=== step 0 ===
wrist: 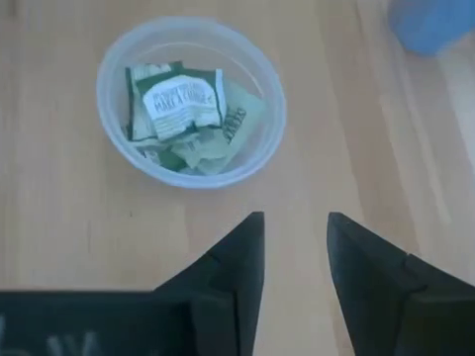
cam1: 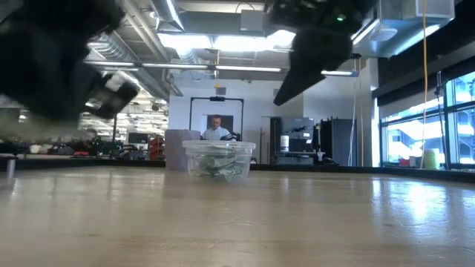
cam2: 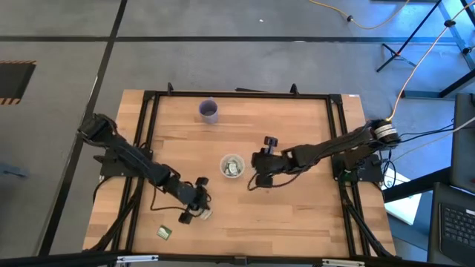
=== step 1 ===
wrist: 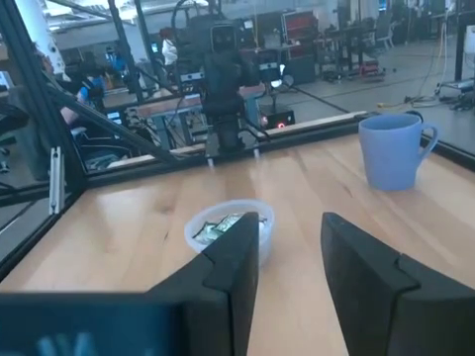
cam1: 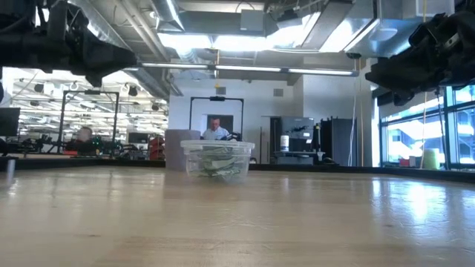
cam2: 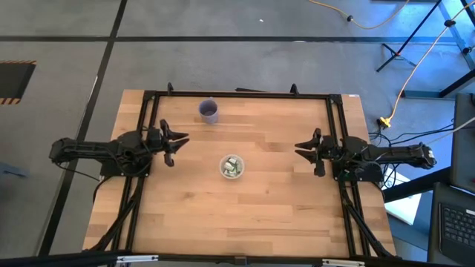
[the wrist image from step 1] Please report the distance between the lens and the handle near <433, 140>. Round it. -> roughly 0.46 metres
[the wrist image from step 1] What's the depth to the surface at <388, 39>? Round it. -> roughly 4.13 metres
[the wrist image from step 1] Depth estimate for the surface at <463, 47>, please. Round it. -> roughly 3.31 metres
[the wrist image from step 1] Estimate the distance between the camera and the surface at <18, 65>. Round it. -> roughly 0.64 metres
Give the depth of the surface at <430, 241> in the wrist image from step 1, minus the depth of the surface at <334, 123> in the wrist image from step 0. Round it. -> 0.07 metres
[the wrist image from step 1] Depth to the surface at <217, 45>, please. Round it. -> roughly 0.56 metres
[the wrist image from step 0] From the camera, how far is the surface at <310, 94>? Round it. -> roughly 0.27 metres
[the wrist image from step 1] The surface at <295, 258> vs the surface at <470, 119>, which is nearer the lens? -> the surface at <295, 258>
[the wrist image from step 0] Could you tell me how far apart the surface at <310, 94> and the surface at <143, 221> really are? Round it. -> roughly 0.17 metres
